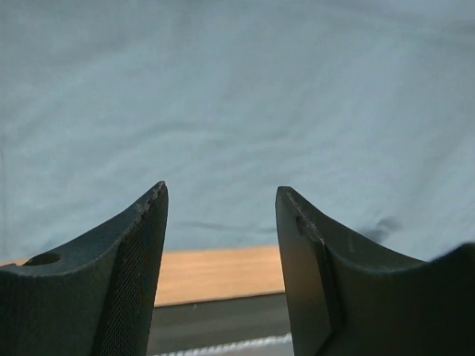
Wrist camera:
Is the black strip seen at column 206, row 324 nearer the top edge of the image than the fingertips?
no
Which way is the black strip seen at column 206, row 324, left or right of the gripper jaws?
left
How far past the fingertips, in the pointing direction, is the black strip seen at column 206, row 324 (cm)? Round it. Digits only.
3
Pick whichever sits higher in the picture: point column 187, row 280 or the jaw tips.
the jaw tips
